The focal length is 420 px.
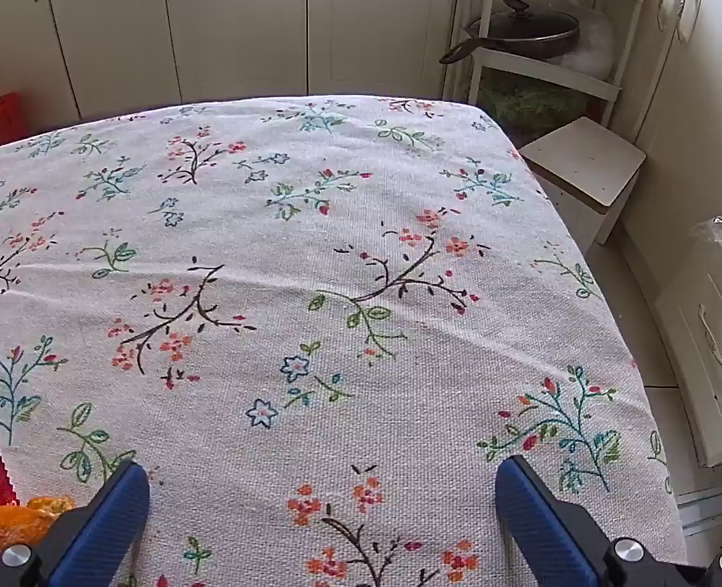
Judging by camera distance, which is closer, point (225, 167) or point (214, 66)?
point (225, 167)

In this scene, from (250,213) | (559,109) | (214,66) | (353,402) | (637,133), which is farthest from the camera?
(214,66)

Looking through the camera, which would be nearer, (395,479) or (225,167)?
(395,479)

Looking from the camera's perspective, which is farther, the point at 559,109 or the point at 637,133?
the point at 559,109

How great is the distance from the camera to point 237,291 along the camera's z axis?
0.498 ft

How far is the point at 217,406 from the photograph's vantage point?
121mm

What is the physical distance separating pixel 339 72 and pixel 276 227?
40.47 inches

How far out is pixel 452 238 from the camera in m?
0.177

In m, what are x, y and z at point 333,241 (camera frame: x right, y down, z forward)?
(-0.011, -0.022, 0.172)

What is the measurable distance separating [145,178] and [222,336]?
0.123 metres

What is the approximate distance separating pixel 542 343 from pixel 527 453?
4.4 cm

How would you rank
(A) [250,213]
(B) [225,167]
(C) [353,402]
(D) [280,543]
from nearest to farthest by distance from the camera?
(D) [280,543], (C) [353,402], (A) [250,213], (B) [225,167]

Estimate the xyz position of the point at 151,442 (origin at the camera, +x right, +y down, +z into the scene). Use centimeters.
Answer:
(-6.3, 4.4, 11.0)

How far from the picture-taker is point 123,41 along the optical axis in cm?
88.3

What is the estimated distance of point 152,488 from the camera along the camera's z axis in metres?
0.101

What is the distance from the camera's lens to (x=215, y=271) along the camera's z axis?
6.22 inches

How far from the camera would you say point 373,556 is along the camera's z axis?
0.094 meters

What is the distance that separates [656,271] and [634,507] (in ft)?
2.578

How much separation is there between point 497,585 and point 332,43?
1145 mm

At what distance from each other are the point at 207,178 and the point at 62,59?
4.034 feet

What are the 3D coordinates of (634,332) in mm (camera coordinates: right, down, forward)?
(549, 57, 709)

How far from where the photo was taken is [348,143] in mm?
225

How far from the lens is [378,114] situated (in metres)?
0.252
